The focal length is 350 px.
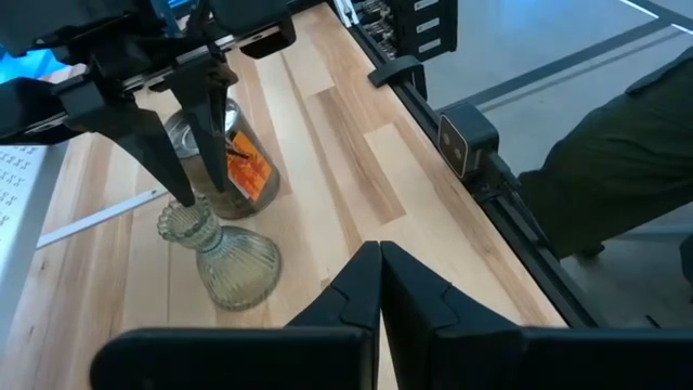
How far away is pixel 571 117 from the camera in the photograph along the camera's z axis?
1360mm

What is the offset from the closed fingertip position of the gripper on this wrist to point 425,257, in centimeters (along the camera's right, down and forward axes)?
(5.0, 2.7, 17.0)

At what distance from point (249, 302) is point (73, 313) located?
0.19m

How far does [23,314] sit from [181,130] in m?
0.26

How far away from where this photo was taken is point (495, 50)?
1.74m

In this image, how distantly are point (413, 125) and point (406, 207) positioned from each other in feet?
0.34

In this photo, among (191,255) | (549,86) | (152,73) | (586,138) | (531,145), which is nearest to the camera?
(152,73)

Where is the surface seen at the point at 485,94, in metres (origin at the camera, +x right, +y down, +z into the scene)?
(0.607, -0.468, 1.554)

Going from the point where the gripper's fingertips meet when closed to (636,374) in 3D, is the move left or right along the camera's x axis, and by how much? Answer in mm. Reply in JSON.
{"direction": "right", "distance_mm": 20}

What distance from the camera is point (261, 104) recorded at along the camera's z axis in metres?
0.47

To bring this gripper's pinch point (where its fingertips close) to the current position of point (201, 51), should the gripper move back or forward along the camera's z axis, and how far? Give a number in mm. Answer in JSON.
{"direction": "forward", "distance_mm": 105}

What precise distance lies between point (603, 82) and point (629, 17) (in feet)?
1.71

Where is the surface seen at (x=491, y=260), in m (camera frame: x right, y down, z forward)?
(0.107, 0.045, 0.263)

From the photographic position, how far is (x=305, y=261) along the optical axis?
1.004 ft

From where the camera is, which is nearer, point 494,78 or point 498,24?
point 494,78

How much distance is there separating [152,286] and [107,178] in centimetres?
21.3

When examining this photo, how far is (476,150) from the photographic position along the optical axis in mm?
270

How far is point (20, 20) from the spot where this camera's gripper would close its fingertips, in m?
0.19

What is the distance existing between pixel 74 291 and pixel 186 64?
0.29 meters

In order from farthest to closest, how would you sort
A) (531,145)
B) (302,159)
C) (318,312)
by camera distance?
(531,145), (302,159), (318,312)

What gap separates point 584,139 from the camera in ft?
2.19

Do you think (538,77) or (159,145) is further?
(538,77)

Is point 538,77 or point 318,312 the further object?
point 538,77

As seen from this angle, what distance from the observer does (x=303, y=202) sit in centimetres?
34.6

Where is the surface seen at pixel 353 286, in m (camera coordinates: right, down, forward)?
(0.001, 0.018, 0.074)

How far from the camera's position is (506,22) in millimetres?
1870

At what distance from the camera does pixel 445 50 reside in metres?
0.73
